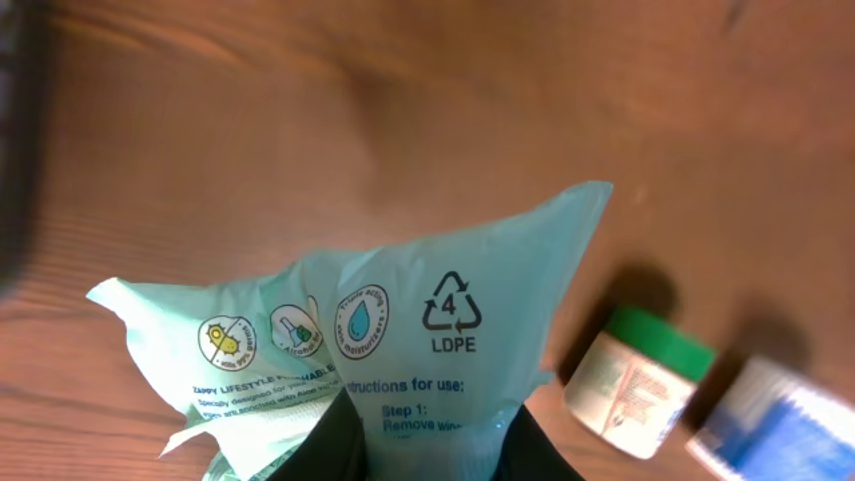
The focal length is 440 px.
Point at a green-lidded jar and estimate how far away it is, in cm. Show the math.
Pixel: (645, 365)
Endpoints: (601, 435), (670, 324)
Span in the image = √((670 - 601)² + (435 - 324)²) = 131 px
Actual span ≈ 8.4 cm
Depth = focal length × actual span / span in the image = 440 × 8.4 / 131 = 28.2 cm
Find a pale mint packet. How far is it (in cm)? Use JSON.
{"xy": [437, 305], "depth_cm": 7.8}
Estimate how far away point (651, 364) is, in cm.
26.6
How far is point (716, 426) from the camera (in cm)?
30.8
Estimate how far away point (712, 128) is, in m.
0.304
